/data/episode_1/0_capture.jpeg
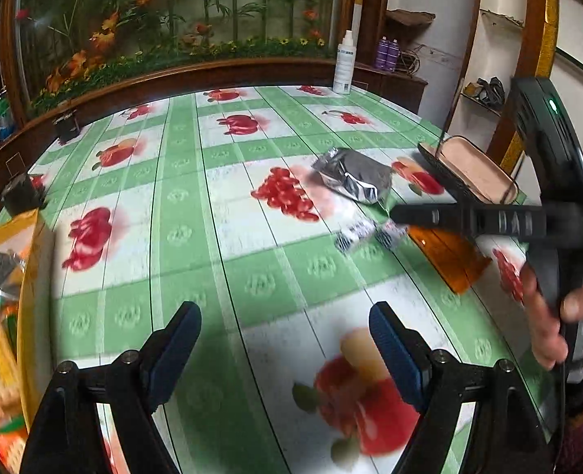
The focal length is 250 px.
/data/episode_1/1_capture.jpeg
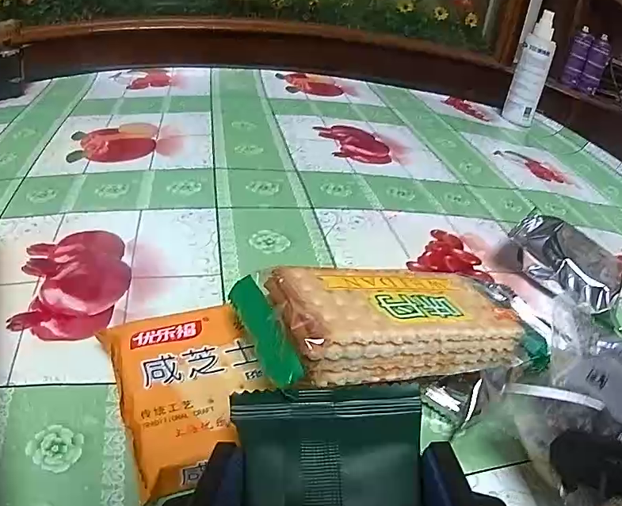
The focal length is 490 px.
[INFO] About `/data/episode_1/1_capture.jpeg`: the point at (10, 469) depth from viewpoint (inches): 5.4
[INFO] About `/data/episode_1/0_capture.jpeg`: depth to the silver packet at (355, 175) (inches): 9.6
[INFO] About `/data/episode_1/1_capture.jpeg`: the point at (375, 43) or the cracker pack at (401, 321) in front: cracker pack at (401, 321)
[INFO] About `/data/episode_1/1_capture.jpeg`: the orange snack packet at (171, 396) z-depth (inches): 6.1
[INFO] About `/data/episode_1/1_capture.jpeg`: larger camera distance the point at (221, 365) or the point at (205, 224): point at (205, 224)
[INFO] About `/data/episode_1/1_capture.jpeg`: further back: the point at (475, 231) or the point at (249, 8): point at (249, 8)
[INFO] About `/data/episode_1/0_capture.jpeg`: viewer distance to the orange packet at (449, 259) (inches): 7.9
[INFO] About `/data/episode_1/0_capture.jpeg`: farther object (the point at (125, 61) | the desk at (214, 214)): point at (125, 61)
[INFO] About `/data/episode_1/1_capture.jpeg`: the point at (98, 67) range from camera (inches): 43.4
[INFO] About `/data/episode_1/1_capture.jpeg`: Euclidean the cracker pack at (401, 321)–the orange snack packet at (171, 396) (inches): 3.2
